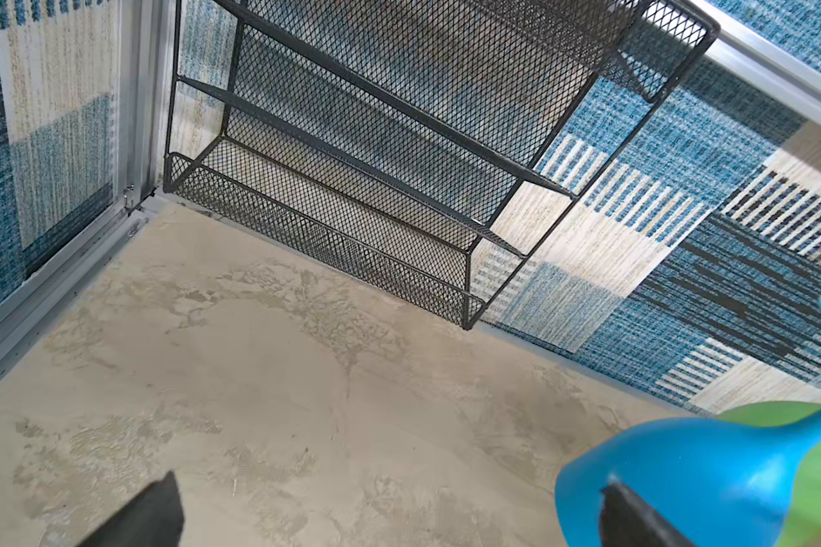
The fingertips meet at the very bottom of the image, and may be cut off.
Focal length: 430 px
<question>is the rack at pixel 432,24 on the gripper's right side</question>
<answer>Yep.</answer>
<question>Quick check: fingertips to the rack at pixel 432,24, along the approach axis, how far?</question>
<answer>16.0 inches.</answer>
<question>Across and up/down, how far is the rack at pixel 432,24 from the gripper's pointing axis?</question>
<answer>Right: 1.9 inches, up: 3.7 inches.</answer>
